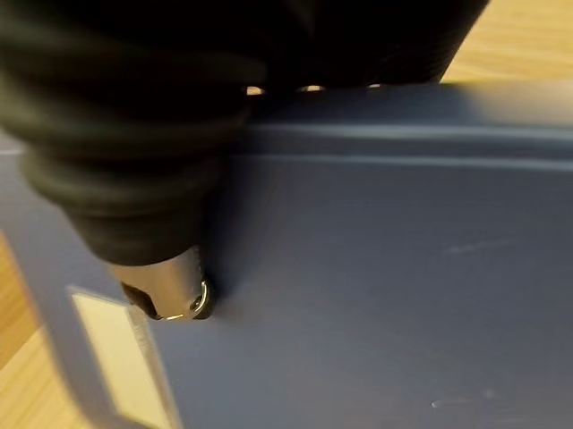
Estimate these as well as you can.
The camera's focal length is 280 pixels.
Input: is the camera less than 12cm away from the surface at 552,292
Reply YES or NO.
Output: YES
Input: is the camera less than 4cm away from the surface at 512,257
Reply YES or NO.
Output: NO
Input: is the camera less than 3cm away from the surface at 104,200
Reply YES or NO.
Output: NO
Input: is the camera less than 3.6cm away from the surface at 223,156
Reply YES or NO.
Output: NO
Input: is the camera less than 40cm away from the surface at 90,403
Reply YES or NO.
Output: YES
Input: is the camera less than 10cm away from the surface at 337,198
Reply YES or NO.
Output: YES
